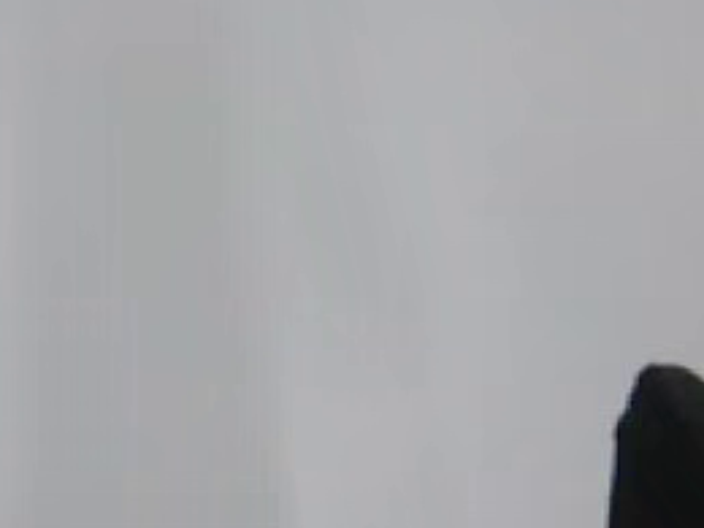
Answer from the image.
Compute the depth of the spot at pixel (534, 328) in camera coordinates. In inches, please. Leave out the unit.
15.5
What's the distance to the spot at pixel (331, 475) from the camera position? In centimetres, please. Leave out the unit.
35.8
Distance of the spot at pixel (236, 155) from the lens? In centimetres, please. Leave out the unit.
42.4
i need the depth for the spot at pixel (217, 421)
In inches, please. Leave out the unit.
14.3
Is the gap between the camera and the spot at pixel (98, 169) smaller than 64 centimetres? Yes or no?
Yes.
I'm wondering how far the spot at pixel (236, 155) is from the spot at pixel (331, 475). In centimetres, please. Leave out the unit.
11.7
